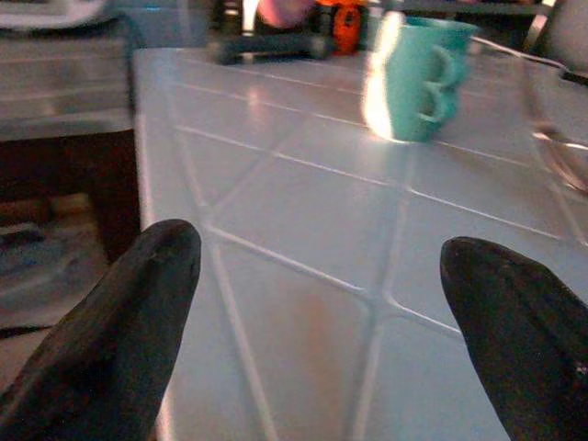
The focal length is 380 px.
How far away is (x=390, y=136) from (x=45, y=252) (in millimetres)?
862

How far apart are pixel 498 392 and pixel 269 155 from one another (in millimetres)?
243

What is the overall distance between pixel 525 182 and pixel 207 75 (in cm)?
38.8

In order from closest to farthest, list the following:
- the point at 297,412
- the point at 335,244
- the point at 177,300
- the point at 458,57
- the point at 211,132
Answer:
the point at 177,300, the point at 297,412, the point at 335,244, the point at 458,57, the point at 211,132

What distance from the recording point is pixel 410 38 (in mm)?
271

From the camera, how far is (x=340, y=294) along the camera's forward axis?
6.85 inches

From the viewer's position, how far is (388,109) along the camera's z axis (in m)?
0.307

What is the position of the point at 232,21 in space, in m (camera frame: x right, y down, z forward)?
(-0.118, -0.368, 0.685)

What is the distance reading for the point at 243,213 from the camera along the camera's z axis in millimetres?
225

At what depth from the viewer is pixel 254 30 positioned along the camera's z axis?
63.3cm

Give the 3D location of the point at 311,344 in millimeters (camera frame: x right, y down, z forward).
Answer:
(6, 50, 150)

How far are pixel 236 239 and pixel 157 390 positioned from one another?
13.3 cm

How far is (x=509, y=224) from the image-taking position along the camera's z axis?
231 millimetres

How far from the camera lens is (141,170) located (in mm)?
272

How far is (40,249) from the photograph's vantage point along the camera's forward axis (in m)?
0.862

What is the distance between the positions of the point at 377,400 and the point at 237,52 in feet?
1.680

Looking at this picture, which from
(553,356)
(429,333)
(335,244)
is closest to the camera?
(553,356)

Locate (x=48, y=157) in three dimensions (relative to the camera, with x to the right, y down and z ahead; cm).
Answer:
(-23.9, -6.2, 35.8)

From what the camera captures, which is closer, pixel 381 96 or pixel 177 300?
pixel 177 300

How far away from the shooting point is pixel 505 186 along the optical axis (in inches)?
10.74

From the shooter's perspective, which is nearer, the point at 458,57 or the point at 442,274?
the point at 442,274

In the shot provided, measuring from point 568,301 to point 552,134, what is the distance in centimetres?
38.5
